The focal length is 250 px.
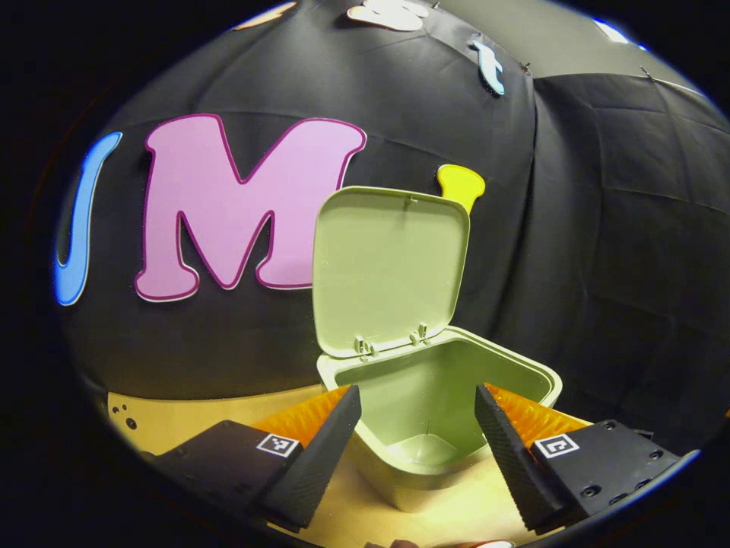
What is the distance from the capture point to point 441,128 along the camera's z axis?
17.43 inches

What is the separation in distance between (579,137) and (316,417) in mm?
1148

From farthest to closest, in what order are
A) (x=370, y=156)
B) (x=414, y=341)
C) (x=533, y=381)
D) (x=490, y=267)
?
(x=490, y=267) → (x=370, y=156) → (x=414, y=341) → (x=533, y=381)

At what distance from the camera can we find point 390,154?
400mm

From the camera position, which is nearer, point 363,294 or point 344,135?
point 363,294

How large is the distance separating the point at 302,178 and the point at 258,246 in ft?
0.440

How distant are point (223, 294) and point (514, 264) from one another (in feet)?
2.899

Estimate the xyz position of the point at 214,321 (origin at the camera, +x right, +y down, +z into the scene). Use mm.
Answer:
(-250, 82, 336)

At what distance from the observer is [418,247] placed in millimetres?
285

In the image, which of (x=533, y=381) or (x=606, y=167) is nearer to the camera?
(x=533, y=381)

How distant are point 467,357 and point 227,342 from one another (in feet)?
1.269

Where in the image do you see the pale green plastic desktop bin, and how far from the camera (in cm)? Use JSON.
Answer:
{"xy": [450, 426], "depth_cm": 35.0}

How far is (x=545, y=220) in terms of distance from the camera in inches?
26.94

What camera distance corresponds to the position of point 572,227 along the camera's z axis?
23.51 inches

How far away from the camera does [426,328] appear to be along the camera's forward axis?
1.027ft

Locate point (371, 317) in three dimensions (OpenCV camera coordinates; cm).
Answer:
(0.6, 5.5, 27.3)

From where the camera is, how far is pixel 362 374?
0.911 feet

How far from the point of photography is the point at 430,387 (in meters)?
0.361
